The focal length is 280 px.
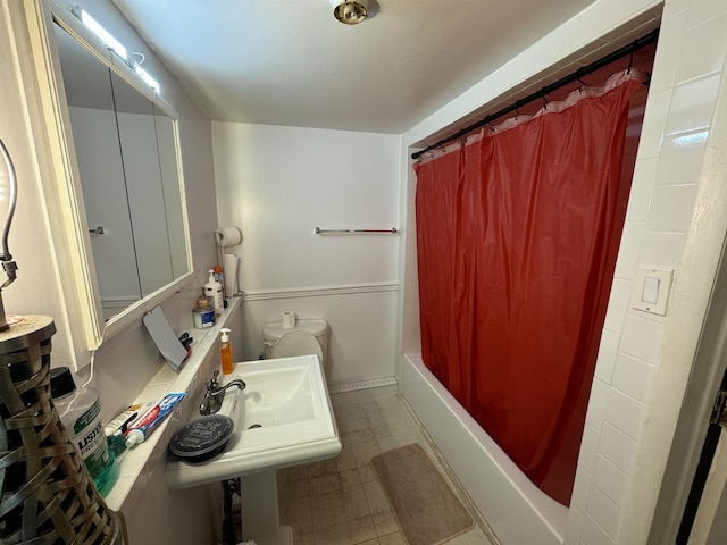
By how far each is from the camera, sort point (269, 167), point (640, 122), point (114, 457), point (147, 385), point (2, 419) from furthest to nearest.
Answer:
1. point (269, 167)
2. point (640, 122)
3. point (147, 385)
4. point (114, 457)
5. point (2, 419)

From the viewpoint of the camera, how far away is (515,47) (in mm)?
1057

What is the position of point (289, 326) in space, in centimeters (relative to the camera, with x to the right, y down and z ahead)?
(-54, 39, 204)

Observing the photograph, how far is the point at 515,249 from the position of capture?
1.31 metres

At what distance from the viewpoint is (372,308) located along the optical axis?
7.61 ft

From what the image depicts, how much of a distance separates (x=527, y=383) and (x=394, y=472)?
1.01 m

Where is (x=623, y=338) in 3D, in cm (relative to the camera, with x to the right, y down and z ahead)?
(73, 19, 79)

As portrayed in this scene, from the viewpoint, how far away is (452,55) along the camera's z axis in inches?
43.7

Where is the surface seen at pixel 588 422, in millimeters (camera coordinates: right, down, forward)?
(717, 479, 894)

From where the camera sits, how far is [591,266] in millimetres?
1007

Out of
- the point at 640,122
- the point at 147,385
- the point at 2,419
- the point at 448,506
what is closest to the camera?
the point at 2,419

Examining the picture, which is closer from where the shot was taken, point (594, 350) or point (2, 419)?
point (2, 419)

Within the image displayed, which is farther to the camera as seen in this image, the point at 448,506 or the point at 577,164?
the point at 448,506

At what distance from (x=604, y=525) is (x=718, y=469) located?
34cm

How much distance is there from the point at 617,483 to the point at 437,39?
60.3 inches

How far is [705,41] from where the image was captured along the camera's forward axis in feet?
2.02

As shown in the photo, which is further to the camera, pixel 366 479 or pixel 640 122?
pixel 366 479

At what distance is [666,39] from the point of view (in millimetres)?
682

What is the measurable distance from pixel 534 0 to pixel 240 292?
207 centimetres

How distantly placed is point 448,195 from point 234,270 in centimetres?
148

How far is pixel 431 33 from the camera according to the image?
98 centimetres

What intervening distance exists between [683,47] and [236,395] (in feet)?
5.79

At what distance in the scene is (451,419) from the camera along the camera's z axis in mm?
1664
